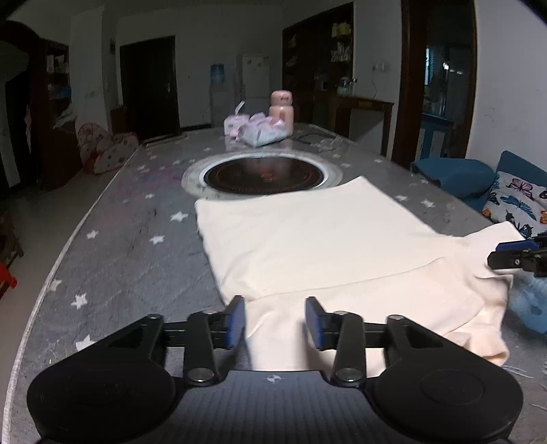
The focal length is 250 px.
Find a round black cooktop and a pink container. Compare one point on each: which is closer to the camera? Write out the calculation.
Round black cooktop: pixel (272, 175), depth ≈ 47.9 cm
Pink container: pixel (282, 108), depth ≈ 70.8 cm
Depths: 47.9 < 70.8
Closer to the camera: round black cooktop
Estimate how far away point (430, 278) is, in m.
0.204
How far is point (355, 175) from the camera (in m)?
0.474
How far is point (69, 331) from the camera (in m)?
0.167
